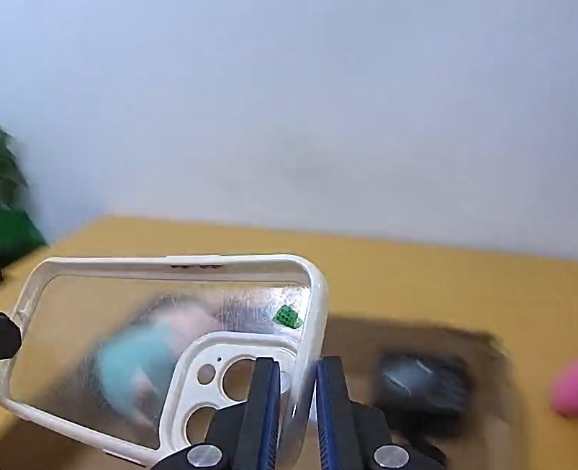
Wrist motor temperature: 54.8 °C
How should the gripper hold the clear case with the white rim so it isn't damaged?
Gently, by its rim
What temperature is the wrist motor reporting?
The wrist motor is reporting 54.8 °C.
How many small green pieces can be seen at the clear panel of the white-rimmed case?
There is one small green piece.
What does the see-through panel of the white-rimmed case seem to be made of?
Clear plastic
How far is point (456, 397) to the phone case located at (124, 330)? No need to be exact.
Around 37 centimetres.
